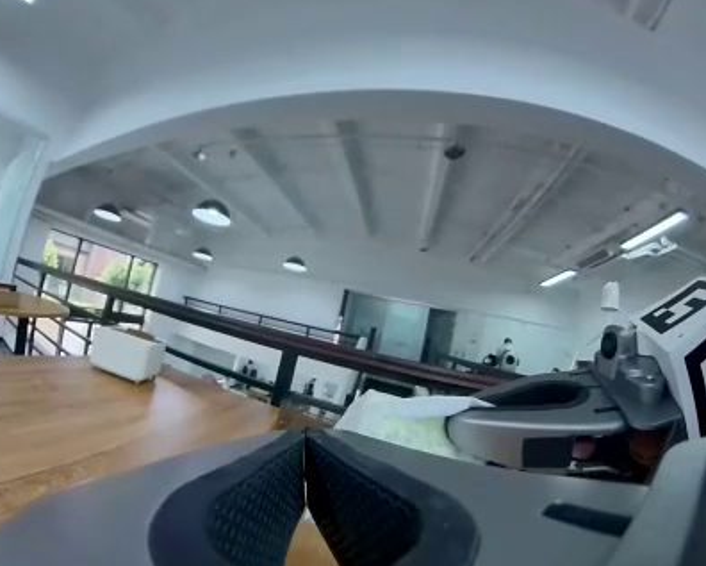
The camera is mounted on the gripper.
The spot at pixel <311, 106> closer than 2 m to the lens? yes
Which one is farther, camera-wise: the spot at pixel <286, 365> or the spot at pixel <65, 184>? spot at pixel <65, 184>
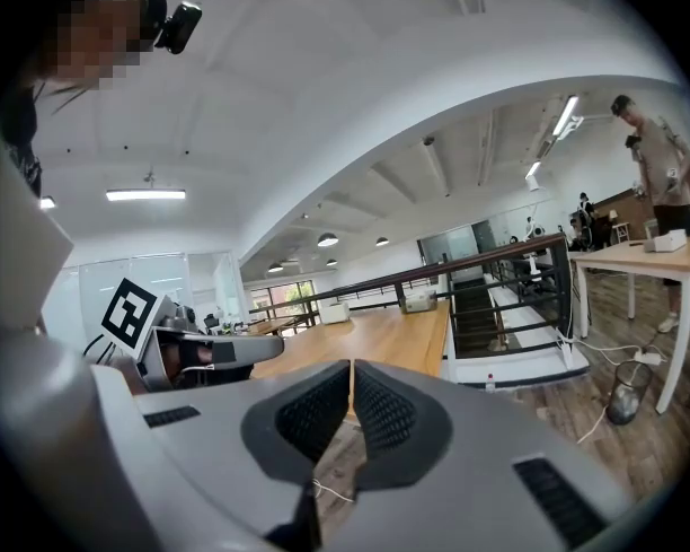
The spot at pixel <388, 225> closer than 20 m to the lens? yes
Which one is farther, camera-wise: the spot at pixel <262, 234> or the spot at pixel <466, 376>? spot at pixel <262, 234>
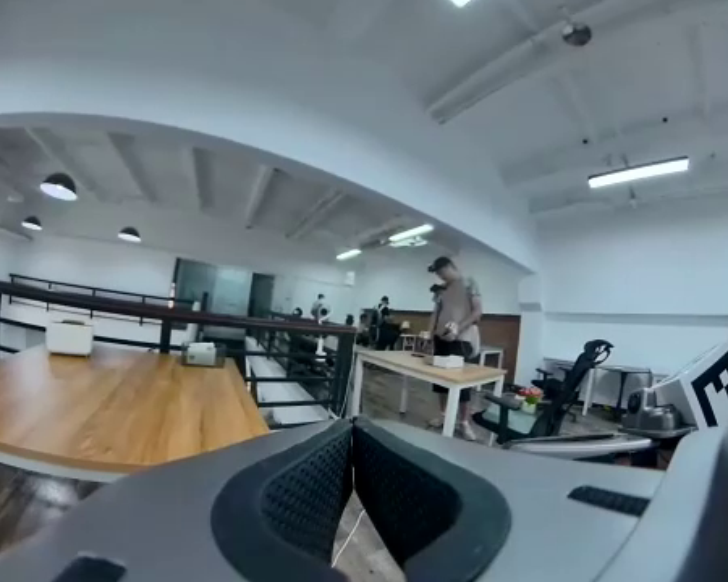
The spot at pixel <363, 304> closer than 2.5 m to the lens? no
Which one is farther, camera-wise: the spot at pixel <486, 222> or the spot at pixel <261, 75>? spot at pixel <486, 222>
